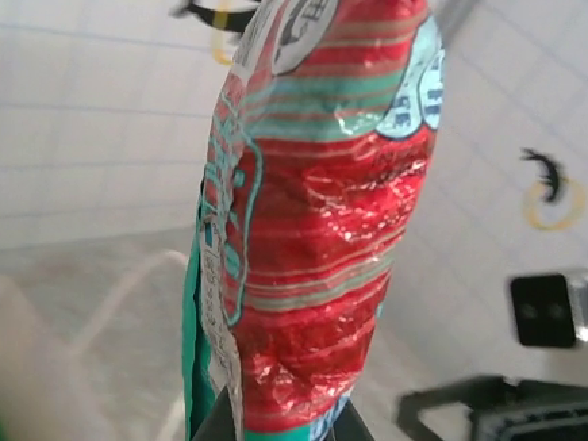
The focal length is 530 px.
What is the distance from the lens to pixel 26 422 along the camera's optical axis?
318mm

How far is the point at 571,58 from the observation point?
0.70m

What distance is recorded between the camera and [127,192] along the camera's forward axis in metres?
0.70

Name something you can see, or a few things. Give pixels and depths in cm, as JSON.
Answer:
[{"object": "packet", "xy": [318, 168], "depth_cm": 6.2}, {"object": "bag", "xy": [318, 195], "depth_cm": 6.3}]

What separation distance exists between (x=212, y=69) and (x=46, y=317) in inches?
13.54

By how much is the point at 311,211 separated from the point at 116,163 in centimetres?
63.0

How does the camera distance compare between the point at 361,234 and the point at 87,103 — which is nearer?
the point at 361,234

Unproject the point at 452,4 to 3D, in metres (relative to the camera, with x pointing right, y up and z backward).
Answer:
(0.231, 0.315, -0.781)

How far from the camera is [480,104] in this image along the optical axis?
79.1 centimetres

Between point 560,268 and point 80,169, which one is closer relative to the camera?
point 80,169

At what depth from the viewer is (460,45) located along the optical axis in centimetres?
80.3

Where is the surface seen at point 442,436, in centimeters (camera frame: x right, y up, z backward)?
(7.4, -10.8, -26.5)

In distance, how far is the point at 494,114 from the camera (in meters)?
0.78

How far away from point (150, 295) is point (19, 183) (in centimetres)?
20.6

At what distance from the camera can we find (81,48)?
51.5cm

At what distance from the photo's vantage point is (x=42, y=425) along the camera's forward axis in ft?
0.99

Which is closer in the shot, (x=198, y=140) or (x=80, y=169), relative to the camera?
(x=80, y=169)

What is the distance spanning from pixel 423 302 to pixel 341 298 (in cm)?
85.9
